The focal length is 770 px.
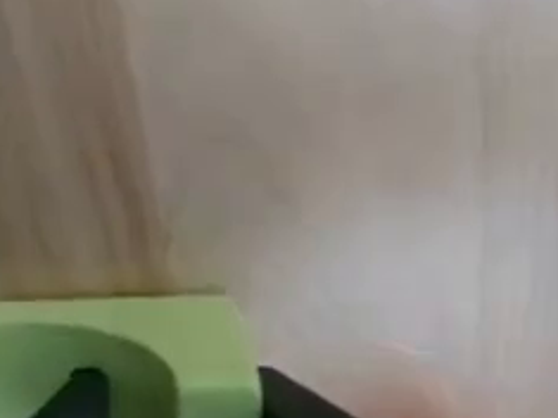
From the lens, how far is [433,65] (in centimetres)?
10.7

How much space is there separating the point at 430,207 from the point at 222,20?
40 millimetres

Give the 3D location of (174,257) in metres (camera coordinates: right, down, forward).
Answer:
(-0.015, 0.007, 0.110)

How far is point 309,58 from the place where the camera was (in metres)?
0.103

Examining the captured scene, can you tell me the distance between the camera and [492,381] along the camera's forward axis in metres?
0.129

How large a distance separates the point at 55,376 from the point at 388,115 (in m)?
0.056

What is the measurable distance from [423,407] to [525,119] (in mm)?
47

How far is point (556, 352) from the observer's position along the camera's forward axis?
0.129 metres

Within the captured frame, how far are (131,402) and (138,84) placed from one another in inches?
1.60

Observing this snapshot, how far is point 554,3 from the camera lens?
0.107m

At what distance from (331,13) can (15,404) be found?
0.213ft

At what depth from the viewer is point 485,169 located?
114mm

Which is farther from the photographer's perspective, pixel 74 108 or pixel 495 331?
pixel 495 331

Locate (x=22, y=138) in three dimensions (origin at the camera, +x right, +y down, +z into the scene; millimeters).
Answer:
(-34, -9, 99)

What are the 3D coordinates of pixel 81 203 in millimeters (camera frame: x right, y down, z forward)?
(-27, -1, 104)

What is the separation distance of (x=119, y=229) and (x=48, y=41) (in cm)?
2.7

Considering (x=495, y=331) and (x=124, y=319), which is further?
(x=495, y=331)

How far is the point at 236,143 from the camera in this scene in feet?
0.345

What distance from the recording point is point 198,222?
0.108 meters

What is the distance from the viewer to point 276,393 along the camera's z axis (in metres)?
0.094
